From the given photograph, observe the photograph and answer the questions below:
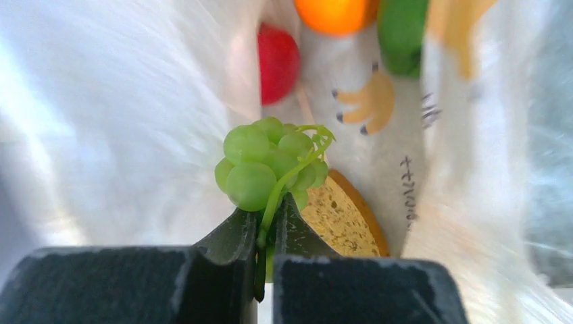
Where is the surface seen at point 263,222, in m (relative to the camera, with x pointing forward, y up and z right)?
(0.103, -0.021, -0.008)

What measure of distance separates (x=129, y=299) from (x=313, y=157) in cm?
12.4

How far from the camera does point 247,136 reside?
0.410ft

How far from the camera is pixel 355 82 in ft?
0.875

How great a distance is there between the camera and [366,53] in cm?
25.7

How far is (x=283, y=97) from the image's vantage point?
27.9 centimetres

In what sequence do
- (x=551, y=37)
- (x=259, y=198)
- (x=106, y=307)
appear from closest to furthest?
(x=106, y=307), (x=259, y=198), (x=551, y=37)

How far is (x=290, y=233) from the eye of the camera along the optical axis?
91 millimetres

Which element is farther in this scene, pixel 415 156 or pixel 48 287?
pixel 415 156

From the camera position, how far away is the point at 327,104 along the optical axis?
28.3 centimetres

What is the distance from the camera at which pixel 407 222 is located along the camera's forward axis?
263 millimetres

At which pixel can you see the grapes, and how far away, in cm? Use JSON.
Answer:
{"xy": [271, 163], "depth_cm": 12.7}

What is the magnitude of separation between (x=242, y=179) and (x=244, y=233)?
0.092ft

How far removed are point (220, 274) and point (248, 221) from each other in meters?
0.058

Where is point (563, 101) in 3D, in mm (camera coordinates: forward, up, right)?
(201, 43, 194)

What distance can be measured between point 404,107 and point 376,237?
118 mm

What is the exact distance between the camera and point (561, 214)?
211mm

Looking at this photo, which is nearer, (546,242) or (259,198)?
(259,198)
